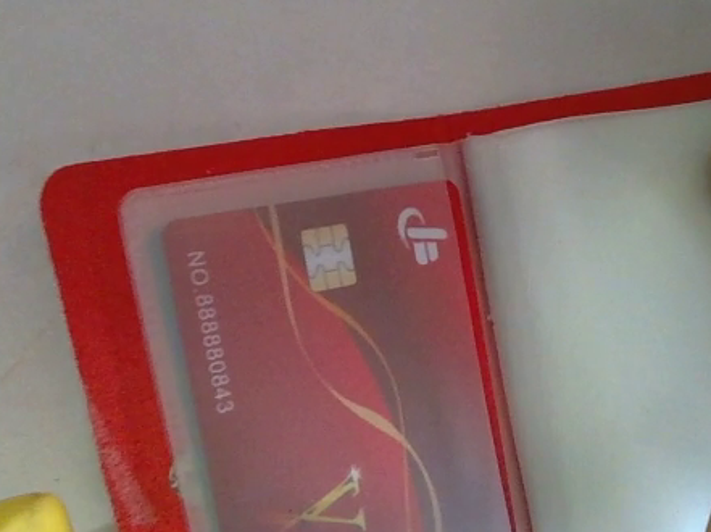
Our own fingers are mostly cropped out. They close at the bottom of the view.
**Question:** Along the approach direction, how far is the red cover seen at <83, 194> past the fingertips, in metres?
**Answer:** 0.03 m

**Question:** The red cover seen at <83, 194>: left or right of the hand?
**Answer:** Left

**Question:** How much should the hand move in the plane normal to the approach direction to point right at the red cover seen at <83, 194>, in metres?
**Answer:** 0.05 m left, 0.04 m up

